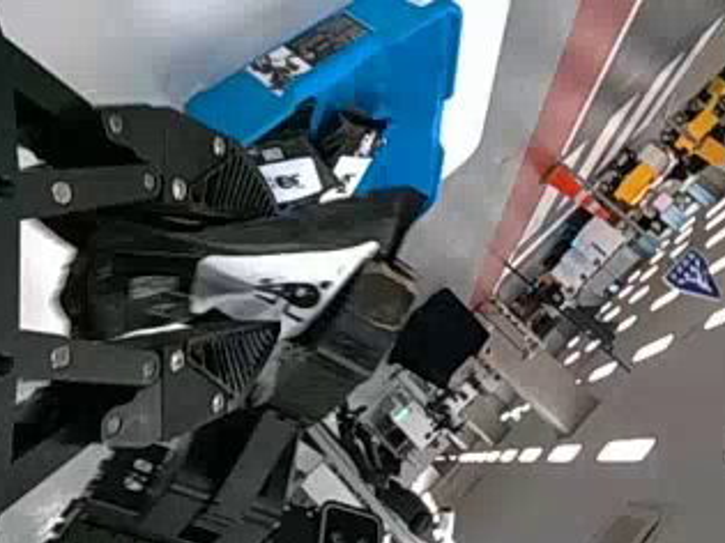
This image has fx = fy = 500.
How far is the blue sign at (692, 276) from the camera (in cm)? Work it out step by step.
Real span ≈ 43.7 cm
Edges: (676, 260), (713, 297)
Apparent span = sqrt((713 - 676)^2 + (297 - 260)^2) = 52 px
Distance = focal length * real span / apparent span = 500 * 43.7 / 52 = 420.2 cm
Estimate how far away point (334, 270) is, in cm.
18.4
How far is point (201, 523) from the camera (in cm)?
22.3
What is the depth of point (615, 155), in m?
6.99
